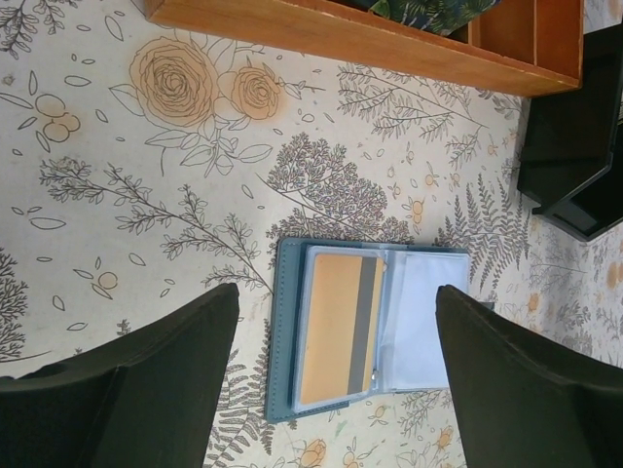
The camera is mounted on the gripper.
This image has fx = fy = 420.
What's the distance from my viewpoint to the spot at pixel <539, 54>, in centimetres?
35.8 cm.
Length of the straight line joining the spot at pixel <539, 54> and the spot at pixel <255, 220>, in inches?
12.2 in.
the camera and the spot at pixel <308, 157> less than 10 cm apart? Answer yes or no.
No.
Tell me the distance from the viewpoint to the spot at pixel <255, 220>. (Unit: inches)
8.8 in.
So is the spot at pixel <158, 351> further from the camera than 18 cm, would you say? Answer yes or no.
No.
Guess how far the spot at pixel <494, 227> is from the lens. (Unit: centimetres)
36.1 cm.
